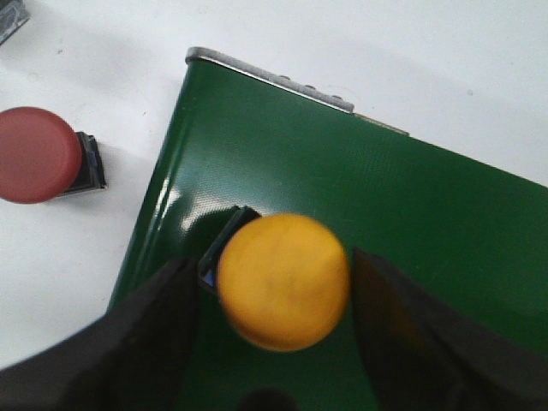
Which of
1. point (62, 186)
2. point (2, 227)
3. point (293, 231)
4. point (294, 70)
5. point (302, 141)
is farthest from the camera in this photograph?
point (294, 70)

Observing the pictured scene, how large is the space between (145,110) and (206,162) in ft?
0.277

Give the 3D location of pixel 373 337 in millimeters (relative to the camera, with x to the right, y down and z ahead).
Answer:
(25, 38, 107)

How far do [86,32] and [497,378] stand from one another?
25.5cm

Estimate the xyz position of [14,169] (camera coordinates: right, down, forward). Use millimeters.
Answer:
(-100, -6, 162)

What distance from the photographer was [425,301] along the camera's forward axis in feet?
0.300

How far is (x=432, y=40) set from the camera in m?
0.296

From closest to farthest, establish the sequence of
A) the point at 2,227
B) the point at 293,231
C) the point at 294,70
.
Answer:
1. the point at 293,231
2. the point at 2,227
3. the point at 294,70

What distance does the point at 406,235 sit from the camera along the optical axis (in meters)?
0.206

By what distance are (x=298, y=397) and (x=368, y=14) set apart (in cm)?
23.7

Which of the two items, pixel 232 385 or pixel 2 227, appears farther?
pixel 2 227

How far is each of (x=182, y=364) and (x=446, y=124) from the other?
0.826 feet

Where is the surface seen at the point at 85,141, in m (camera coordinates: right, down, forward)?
(-0.093, -0.022, 0.208)

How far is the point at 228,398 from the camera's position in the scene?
0.596 ft

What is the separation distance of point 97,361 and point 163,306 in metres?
0.026

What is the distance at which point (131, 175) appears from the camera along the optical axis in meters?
0.243

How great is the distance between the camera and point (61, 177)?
0.544ft

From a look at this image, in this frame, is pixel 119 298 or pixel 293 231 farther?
pixel 119 298

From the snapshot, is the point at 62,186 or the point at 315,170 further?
the point at 315,170

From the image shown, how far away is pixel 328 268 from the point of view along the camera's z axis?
0.120 m

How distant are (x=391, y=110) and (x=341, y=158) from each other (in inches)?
4.11

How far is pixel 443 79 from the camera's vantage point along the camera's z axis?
296 mm

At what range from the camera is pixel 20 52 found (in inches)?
9.17
